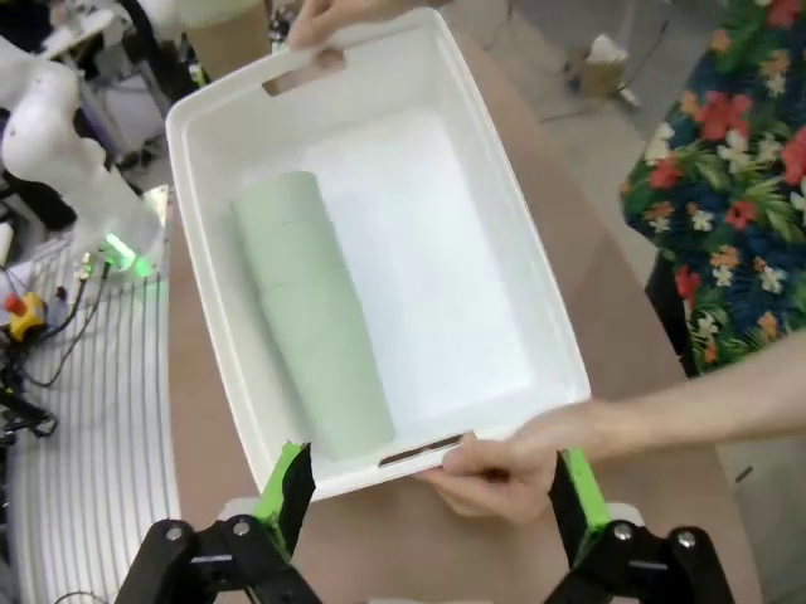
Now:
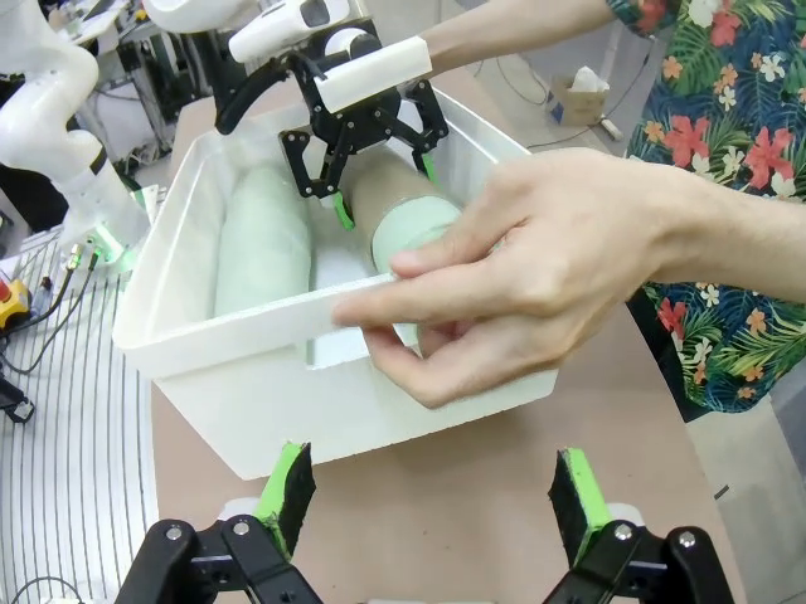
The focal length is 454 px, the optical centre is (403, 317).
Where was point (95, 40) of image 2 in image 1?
[99, 35]
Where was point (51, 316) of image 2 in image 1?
[68, 327]
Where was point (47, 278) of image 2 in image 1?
[61, 288]
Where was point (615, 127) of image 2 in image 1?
[634, 97]
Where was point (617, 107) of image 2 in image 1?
[637, 75]
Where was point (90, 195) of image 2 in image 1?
[97, 203]
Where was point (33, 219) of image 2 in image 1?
[48, 219]
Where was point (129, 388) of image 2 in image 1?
[149, 397]
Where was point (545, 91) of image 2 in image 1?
[562, 61]
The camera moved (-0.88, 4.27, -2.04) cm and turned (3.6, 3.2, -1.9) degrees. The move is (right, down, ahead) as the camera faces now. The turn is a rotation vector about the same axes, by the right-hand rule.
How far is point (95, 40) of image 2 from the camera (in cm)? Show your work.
Same point in image 1: (99, 35)
Lens distortion: too large to triangulate
Estimated depth: about 185.1 cm
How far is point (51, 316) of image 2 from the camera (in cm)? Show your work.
Same point in image 1: (68, 327)
Lens distortion: too large to triangulate
Estimated depth: about 71.7 cm
